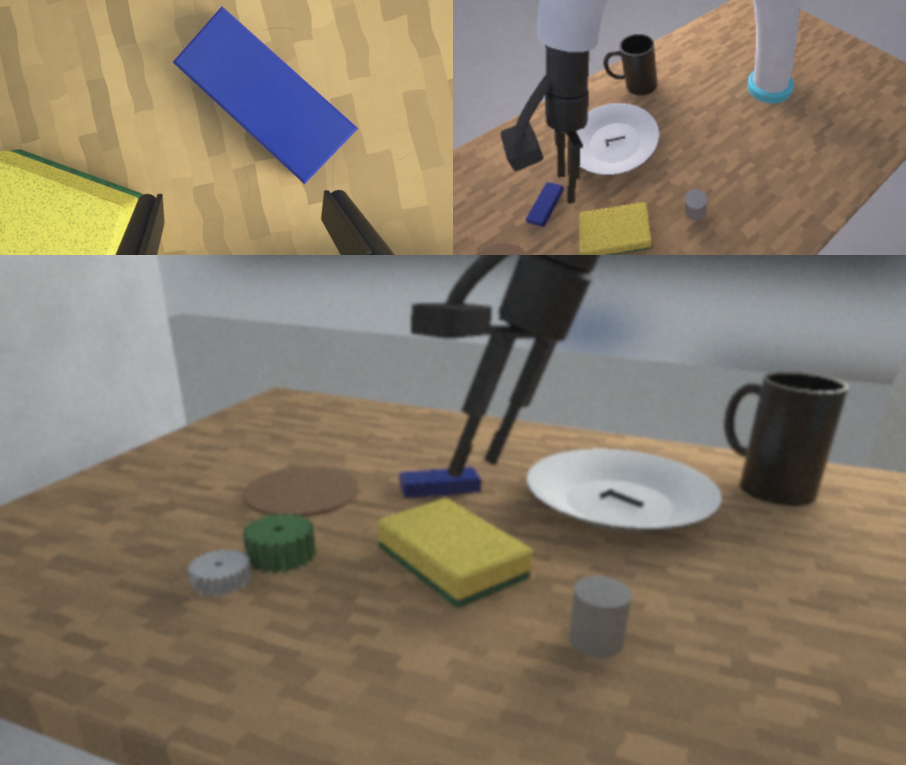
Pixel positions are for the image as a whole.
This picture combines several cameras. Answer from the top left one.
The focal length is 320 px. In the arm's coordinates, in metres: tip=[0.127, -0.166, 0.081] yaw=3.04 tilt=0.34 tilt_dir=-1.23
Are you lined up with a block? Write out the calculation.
Block: at (265, 95)
Going straight down, the gripper lands at: (247, 186)
Gap right in the image ≈ 0.007 m
Gap up in the image ≈ 0.038 m
Image right, in the arm's axes = (cos(yaw), sin(yaw)) = (cos(3.04), sin(3.04)) = (-0.995, 0.101)
Image up, in the arm's axes = (-sin(yaw), cos(yaw)) = (-0.101, -0.995)
Move = gap right · image right + gap up · image up = 0.007 · (-0.995, 0.101) + 0.038 · (-0.101, -0.995) = (-0.011, -0.037) m
Target = tip + move = (0.127, -0.166) + (-0.011, -0.037) = (0.116, -0.203) m
Length of the move = √((-0.011)² + (-0.037)²) = 0.039 m
Lined up (within 0.02 m)? 0.039 ≥ 0.02, so no
